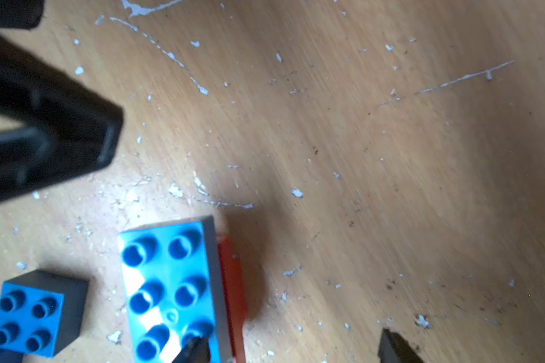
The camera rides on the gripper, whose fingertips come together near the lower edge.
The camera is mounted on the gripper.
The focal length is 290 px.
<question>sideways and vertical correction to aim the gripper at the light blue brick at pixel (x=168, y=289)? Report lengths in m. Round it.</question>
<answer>0.05 to the left, then 0.01 up</answer>
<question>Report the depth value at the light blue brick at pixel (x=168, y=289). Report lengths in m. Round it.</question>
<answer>0.11</answer>
